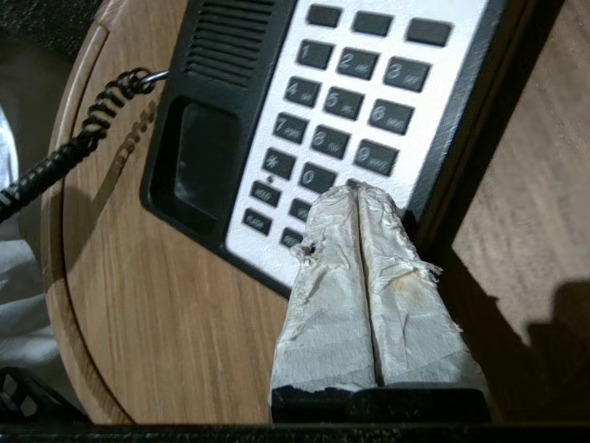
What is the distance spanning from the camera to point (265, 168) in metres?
0.168

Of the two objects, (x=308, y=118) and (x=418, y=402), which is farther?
(x=308, y=118)

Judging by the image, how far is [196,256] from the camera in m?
0.232

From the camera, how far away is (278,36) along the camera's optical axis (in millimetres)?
165

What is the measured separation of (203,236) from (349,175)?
80 millimetres

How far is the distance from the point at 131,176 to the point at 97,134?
34 millimetres

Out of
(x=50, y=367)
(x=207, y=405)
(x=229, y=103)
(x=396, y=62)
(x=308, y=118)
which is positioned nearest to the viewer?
(x=396, y=62)

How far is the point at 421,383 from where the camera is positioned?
0.068m

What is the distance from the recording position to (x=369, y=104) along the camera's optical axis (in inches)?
5.54

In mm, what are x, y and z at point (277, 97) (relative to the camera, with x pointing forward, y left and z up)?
(165, 7, 51)

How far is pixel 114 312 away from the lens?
0.866 ft

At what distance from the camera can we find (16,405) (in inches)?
18.26

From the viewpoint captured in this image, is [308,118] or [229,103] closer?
[308,118]

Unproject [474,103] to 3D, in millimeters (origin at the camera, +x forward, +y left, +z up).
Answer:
(125, -59, 38)

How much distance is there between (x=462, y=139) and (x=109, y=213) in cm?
23.9

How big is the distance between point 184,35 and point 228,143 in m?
0.061

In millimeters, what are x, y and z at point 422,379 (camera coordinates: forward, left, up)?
(69, -23, -28)

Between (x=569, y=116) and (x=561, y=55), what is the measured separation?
0.025 metres

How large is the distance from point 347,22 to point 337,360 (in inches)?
4.92

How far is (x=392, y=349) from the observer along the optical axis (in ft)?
0.243

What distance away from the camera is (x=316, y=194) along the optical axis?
0.153 meters

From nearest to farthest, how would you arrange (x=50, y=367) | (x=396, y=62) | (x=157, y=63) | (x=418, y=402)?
(x=418, y=402), (x=396, y=62), (x=157, y=63), (x=50, y=367)

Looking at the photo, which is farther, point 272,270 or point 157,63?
point 157,63
